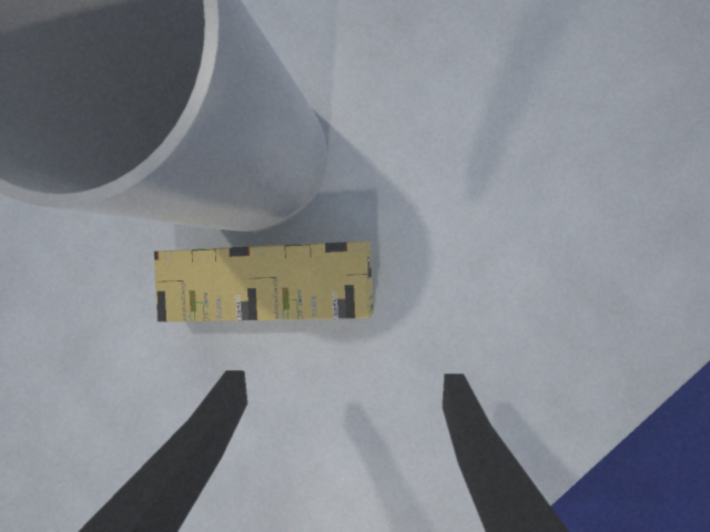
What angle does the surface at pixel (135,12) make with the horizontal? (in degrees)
90

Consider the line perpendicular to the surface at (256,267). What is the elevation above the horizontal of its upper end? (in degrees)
90

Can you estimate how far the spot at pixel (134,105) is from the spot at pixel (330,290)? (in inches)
5.3

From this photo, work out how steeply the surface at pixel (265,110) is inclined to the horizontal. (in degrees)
90

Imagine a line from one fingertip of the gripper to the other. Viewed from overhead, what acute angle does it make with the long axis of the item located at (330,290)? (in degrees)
3

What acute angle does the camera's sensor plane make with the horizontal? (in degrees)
9

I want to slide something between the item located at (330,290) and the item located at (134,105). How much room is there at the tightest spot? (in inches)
0.4

